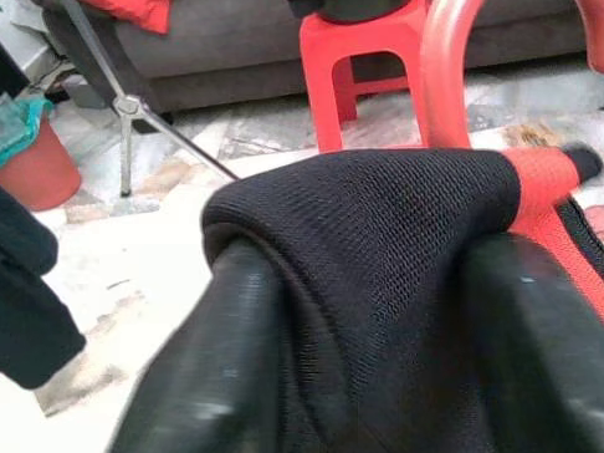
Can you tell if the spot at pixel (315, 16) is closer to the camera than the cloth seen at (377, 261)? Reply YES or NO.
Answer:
NO
